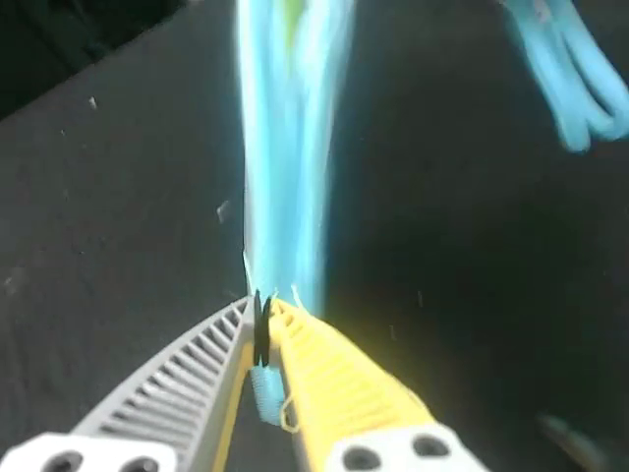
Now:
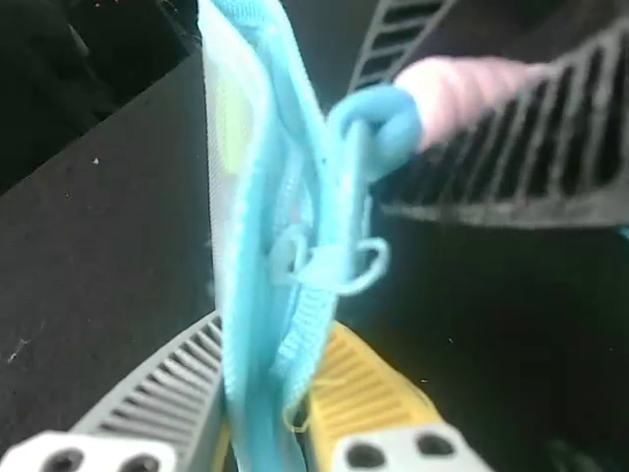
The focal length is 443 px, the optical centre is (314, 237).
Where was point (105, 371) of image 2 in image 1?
[104, 305]
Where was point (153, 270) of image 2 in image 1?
[152, 215]
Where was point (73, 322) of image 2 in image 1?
[70, 258]
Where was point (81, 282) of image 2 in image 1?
[78, 221]
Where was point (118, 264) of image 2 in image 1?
[116, 206]
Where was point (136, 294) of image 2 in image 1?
[134, 236]
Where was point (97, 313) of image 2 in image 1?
[95, 251]
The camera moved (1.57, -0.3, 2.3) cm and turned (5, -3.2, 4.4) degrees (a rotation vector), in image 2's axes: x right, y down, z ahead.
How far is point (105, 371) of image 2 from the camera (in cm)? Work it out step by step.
Match in image 1: (104, 305)
Lens distortion: small
Corrected for the turn = (104, 305) rotated by (-5, 3.2, -4.4) degrees = (137, 358)
Disparity in x = 137 − 105 = 32 px
Pixels from centre = 137 − 314 = -177 px
Depth = (focal length × move right − pixels from centre × move ahead) / disparity = (443 × 1.57 − (-177) × 2.3) / 32 = (695.51 − (-407.1)) / 32 = 1102.61 / 32 = 34.5 cm
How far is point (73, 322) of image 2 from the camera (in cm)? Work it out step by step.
Match in image 1: (70, 258)
Lens distortion: small
Corrected for the turn = (70, 258) rotated by (-5, 3.2, -4.4) degrees = (103, 313)
Disparity in x = 103 − 73 = 30 px
Pixels from centre = 103 − 314 = -211 px
Depth = (focal length × move right − pixels from centre × move ahead) / disparity = (443 × 1.57 − (-211) × 2.3) / 30 = (695.51 − (-485.3)) / 30 = 1180.81 / 30 = 39.4 cm
